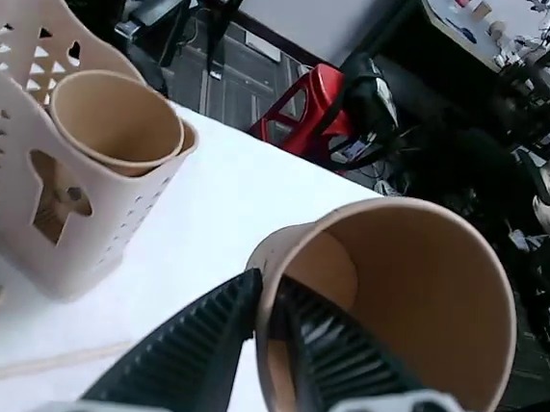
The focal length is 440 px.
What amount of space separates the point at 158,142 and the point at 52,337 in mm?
159

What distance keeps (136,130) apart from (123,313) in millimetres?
147

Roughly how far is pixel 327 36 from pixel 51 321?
2102 mm

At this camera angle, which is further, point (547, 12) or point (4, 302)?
point (547, 12)

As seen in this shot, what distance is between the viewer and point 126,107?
0.944 ft

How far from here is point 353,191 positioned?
0.60 m

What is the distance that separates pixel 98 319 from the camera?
1.100 feet

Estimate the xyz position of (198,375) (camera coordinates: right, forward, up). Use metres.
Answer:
(-0.016, 0.089, -0.035)

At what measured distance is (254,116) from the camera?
1733 mm

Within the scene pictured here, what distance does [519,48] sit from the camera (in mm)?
1919

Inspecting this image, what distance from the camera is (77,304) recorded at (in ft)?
1.09

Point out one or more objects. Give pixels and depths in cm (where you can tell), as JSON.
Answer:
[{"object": "held cup", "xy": [409, 302]}, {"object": "basket cup", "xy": [120, 119], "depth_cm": 29.2}]

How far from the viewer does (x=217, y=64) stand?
178.3 centimetres

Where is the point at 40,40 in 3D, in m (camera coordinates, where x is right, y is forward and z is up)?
(-0.158, 0.300, 0.112)

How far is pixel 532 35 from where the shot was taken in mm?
2074

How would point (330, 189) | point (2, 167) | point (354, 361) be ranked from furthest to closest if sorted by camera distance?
point (330, 189), point (2, 167), point (354, 361)

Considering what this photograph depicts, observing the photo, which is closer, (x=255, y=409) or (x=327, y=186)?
(x=255, y=409)

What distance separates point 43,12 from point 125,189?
5.27 inches
